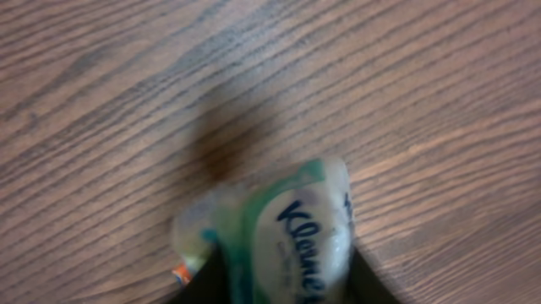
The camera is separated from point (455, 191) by 7.1 in.
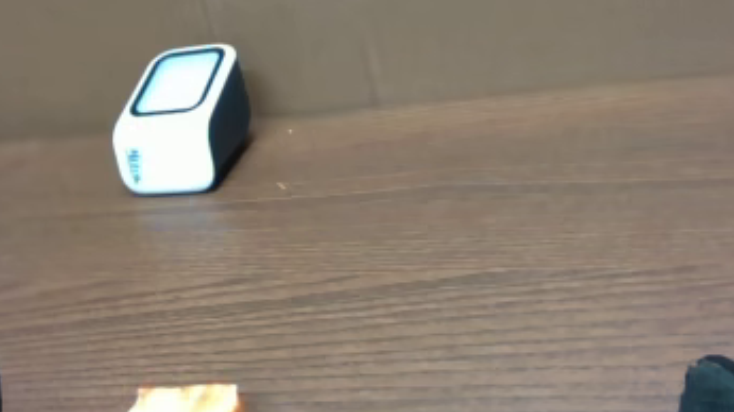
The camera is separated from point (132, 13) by 26.3 in.
